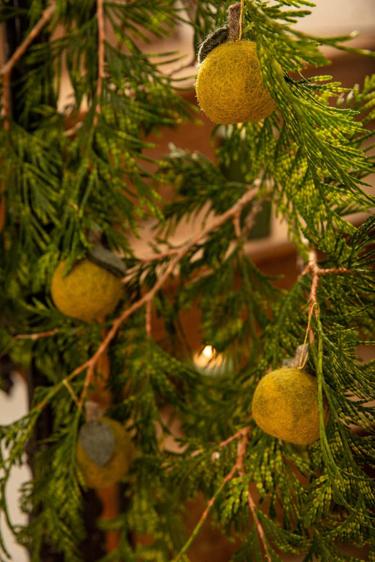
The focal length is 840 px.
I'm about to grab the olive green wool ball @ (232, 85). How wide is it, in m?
0.045 metres
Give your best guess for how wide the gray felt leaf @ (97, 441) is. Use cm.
2.6 centimetres
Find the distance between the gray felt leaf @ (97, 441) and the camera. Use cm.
67.0 centimetres
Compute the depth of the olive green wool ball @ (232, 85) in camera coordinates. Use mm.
457 millimetres
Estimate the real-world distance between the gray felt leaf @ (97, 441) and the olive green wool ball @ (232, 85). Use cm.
33.1 centimetres
